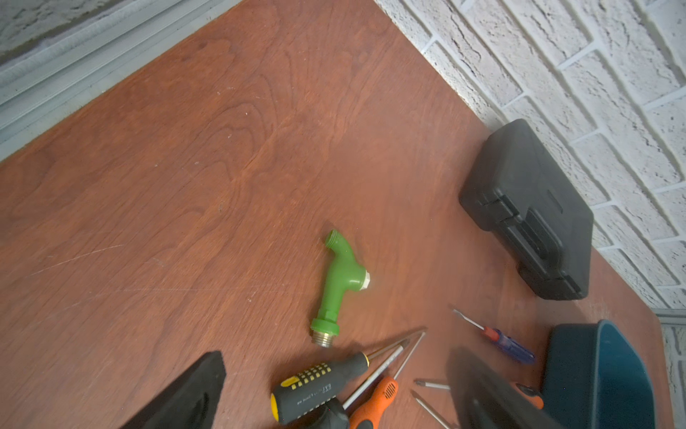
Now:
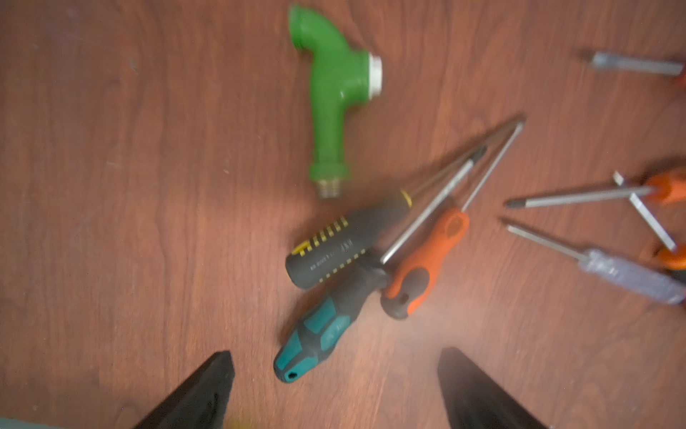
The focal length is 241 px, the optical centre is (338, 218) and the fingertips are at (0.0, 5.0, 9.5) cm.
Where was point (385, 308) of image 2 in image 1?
out of view
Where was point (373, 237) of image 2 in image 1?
[342, 386]
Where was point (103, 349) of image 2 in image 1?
out of view
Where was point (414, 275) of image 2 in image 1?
[363, 426]
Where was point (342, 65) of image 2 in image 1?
[351, 269]
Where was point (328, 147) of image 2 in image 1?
[331, 312]
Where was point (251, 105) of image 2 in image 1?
[286, 263]
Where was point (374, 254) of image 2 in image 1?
[340, 400]
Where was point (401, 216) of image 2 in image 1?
[361, 374]
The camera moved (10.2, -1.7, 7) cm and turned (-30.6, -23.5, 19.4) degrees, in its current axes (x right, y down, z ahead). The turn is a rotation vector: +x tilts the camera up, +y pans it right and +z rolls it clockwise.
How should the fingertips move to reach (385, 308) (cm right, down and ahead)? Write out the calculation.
Same point in image 1: out of view, so can't triangulate
Estimated depth ≈ 17.2 cm
Right of the camera ≈ 3.3 cm
Down from the camera ≈ 6.0 cm
From the fingertips = (right, down, depth) - fingertips = (3.3, 6.0, 17.2) - (0.0, 5.0, 9.5) = (3.3, 1.0, 7.7) cm
If I closed now, would that point be between the fingertips? no
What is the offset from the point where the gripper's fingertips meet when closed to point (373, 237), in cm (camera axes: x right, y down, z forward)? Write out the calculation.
Same point in image 1: (342, 386)
Lens distortion: small
Corrected for the turn = (342, 386) rotated by (30.6, 23.5, -19.4) degrees = (471, 220)
Parallax in x = 471 - 373 = 98 px
Pixels from centre = 471 - 338 = 133 px
Depth = (focal length · move right - pixels from centre · move ahead) / parallax = (241 · 10.2 - 133 · 7) / 98 = (2458.2 - 931) / 98 = 1527.2 / 98 = 15.6 cm
Right of the camera = (x - centre x) · depth / focal length = (373 - 338) · 15.6 / 241 = 2.3 cm
Down from the camera = (y - centre y) · depth / focal length = (237 - 218) · 15.6 / 241 = 1.2 cm
From the fingertips = (right, down, depth) - fingertips = (2.3, 1.2, 15.6) - (0.0, 5.0, 9.5) = (2.3, -3.8, 6.1) cm
If I closed now, would that point be between the fingertips? no
